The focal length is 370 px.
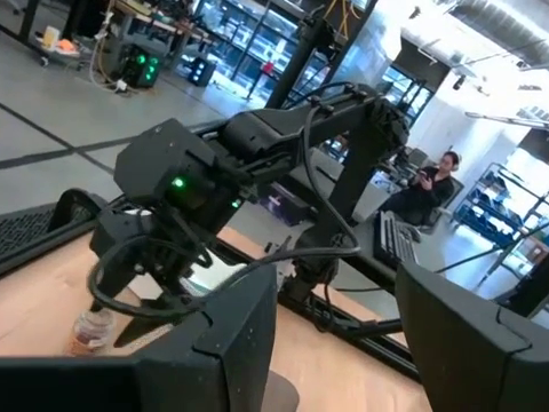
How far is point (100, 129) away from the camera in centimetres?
316.2

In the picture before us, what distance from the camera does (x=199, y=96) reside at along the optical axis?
5249 millimetres

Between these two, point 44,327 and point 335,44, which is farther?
point 335,44

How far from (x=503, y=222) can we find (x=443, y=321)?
5.492 metres

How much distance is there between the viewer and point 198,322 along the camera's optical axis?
0.071 m

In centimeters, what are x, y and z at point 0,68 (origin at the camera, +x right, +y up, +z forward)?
(-223.9, 113.1, 318.0)

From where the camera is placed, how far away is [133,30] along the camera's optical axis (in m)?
4.559

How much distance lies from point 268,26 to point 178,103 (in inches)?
61.57

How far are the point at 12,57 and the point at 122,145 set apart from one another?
4.688ft

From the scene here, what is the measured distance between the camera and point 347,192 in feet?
1.989

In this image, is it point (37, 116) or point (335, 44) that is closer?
point (335, 44)

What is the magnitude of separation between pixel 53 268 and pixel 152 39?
487.0 centimetres

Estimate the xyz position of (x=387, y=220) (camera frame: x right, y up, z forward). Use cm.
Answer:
(40.0, -5.0, 128.7)

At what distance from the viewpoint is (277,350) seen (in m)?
0.600

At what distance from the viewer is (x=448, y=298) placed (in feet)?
0.252

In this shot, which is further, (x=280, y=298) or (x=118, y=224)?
(x=280, y=298)

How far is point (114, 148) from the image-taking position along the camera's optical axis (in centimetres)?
303.0
